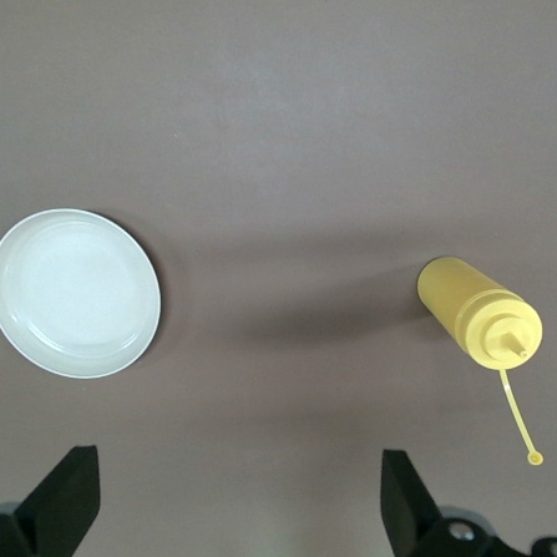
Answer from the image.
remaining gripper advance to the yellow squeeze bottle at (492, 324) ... 0.215 m.
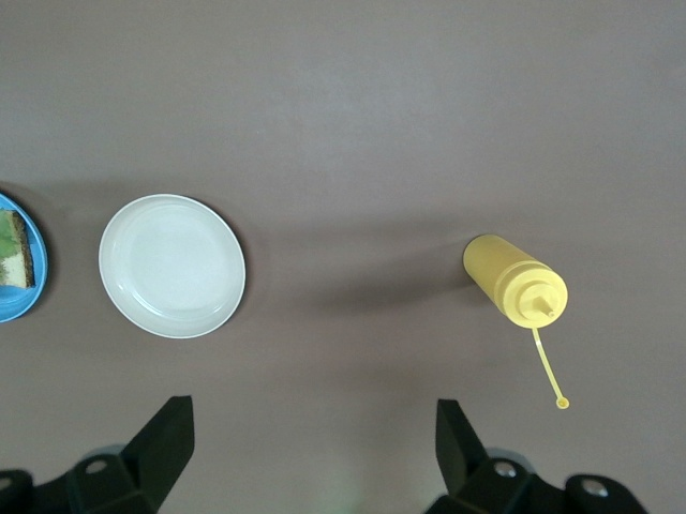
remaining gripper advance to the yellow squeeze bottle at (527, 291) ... 0.221 m.
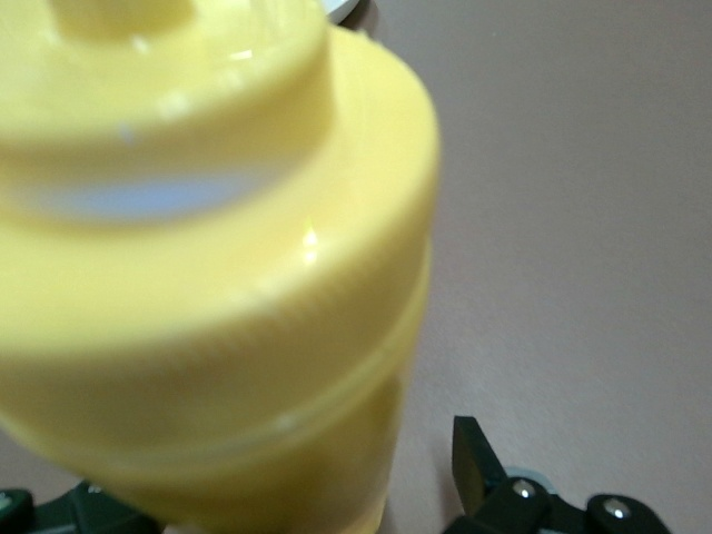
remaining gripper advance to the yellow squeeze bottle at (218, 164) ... 0.012 m.
